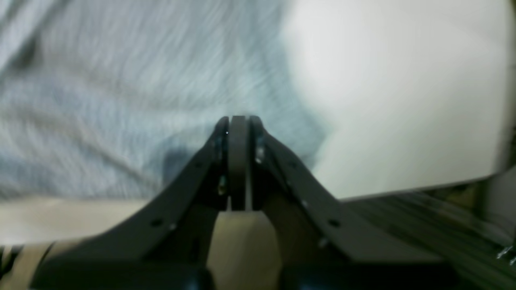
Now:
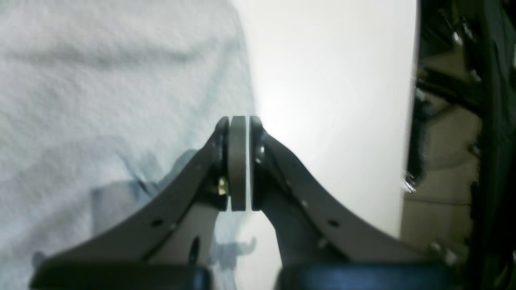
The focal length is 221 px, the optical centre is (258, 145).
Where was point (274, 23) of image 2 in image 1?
out of view
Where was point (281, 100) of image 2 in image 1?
out of view
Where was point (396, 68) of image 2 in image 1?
out of view
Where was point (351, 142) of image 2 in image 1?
out of view
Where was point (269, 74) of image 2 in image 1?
out of view
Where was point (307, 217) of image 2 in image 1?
on the gripper
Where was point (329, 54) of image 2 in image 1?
out of view
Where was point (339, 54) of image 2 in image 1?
out of view
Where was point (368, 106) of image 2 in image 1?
out of view
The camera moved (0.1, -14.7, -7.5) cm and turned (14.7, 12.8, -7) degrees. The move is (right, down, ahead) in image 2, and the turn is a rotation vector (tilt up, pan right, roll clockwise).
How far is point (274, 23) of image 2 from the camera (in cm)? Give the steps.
In image 1: out of view, so can't triangulate
Estimated depth ~ 24.9 cm
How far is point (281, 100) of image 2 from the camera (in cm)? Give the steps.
In image 1: out of view, so can't triangulate
Estimated depth ~ 25.4 cm
